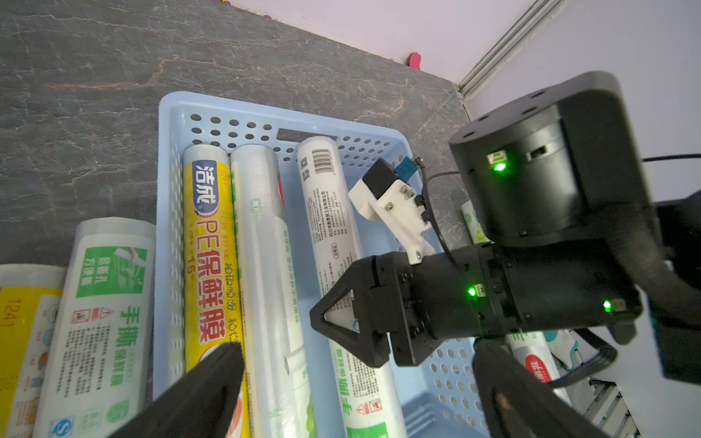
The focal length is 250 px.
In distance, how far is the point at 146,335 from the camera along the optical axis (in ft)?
0.56

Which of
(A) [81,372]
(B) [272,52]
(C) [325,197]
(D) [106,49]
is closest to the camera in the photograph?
(A) [81,372]

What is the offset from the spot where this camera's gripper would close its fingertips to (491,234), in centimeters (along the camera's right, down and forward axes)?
(6.9, -4.2, 2.7)

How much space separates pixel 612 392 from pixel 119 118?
0.87 m

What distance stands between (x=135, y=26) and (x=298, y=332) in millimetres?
376

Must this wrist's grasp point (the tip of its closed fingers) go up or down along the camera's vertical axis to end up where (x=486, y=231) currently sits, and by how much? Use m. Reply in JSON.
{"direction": "up", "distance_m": 0.043}

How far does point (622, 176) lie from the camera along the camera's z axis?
0.298ft

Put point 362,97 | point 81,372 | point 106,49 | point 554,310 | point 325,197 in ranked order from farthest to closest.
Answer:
point 362,97 > point 106,49 > point 325,197 > point 81,372 > point 554,310

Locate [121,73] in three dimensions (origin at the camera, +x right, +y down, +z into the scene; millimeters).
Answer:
(-246, -142, 262)

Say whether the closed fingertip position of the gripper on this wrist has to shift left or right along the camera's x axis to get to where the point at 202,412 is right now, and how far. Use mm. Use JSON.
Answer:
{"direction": "left", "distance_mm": 48}

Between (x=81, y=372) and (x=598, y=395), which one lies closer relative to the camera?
(x=81, y=372)

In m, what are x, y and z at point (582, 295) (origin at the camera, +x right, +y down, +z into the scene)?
(0.106, 0.034, 0.113)

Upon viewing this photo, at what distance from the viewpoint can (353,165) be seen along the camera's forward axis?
0.34 metres

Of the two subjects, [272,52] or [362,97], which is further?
[362,97]

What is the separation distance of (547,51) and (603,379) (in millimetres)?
675

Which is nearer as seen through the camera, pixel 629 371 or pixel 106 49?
pixel 106 49

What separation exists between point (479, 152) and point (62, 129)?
33.7 centimetres

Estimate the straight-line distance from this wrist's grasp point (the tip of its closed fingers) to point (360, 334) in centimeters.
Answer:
6.9

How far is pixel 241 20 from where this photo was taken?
37.3 cm

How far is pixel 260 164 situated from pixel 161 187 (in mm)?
92

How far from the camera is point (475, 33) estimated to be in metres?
0.59

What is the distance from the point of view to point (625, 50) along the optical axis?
47.0 centimetres

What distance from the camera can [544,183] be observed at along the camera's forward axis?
0.331 ft

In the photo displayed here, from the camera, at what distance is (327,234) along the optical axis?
21.8 centimetres

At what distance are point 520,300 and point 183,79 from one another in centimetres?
38.5

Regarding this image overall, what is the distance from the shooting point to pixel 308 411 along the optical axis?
19.2 cm

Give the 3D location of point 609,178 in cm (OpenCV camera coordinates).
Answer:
(9.7, -1.3, 9.3)
